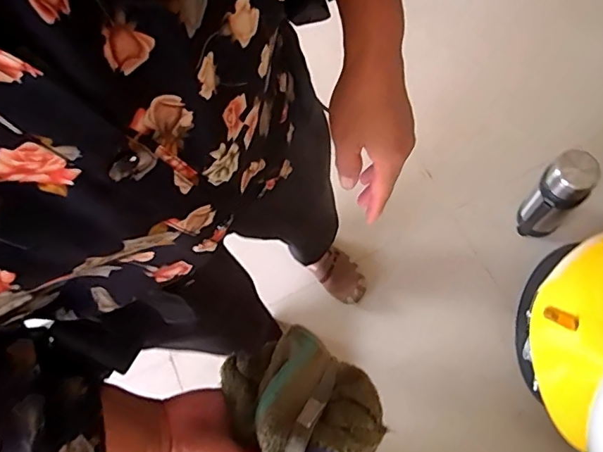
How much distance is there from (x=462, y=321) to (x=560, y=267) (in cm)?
30.7

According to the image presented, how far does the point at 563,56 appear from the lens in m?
1.422

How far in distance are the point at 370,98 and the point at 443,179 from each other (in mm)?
1040

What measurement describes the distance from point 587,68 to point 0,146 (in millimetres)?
1636

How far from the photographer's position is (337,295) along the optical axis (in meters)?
1.264

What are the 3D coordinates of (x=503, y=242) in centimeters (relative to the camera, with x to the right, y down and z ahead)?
(53.7, 4.5, 126.2)

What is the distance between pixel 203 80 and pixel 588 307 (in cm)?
88.3

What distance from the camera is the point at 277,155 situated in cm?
46.1

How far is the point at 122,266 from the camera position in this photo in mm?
319

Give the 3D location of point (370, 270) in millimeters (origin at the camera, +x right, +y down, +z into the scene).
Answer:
(183, 112, 1285)

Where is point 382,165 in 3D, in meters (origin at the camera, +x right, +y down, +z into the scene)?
(0.067, -0.049, 0.393)

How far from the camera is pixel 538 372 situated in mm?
928

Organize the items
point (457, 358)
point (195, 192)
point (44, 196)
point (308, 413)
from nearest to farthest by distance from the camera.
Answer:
point (44, 196) < point (195, 192) < point (308, 413) < point (457, 358)

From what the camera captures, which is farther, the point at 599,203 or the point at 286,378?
the point at 599,203

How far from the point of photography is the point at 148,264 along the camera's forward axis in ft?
1.053

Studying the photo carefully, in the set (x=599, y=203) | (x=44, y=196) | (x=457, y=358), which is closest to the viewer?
(x=44, y=196)

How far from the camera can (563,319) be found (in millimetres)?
837

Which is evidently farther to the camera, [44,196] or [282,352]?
[282,352]

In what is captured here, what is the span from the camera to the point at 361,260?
1.295 metres

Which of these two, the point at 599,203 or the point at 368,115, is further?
the point at 599,203

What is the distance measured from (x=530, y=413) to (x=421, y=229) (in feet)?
1.649

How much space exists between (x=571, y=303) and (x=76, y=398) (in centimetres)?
84.1

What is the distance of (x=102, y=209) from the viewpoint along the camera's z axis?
242 mm
